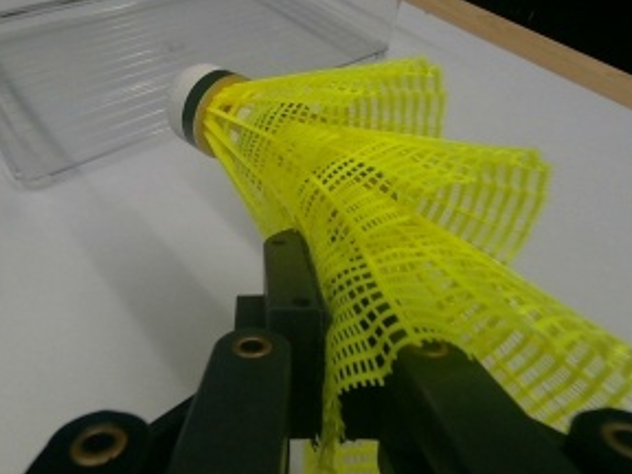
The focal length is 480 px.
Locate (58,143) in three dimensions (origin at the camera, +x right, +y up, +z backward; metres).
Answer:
(-0.119, 0.043, -0.210)

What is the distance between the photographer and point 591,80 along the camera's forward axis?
0.371 meters

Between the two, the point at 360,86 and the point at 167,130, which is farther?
the point at 167,130

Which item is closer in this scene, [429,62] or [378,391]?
[378,391]

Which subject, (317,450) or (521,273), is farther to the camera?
(521,273)

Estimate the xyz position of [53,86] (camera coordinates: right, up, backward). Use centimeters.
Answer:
(-10.9, 6.3, -18.8)

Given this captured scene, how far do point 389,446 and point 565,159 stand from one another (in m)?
0.252

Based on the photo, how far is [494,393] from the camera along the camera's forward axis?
2.38 inches

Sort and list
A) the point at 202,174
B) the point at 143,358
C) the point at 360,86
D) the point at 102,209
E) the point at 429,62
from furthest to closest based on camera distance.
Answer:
the point at 429,62, the point at 202,174, the point at 102,209, the point at 143,358, the point at 360,86

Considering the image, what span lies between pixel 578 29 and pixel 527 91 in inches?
63.16

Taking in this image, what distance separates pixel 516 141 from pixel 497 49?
0.113 meters

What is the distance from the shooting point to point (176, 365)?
162 millimetres

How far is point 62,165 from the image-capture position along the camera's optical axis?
0.217 metres

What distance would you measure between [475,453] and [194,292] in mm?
146

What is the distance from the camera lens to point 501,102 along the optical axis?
0.309 metres

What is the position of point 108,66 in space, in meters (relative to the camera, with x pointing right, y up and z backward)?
(-0.090, 0.074, -0.199)

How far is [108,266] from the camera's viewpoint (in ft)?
0.607

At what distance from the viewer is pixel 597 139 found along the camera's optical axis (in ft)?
0.964

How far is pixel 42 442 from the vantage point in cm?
13.8

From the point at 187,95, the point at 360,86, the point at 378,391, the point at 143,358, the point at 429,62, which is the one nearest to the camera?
the point at 378,391

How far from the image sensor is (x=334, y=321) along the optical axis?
0.252 feet

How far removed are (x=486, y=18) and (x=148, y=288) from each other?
38.8cm

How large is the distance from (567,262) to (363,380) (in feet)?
0.605
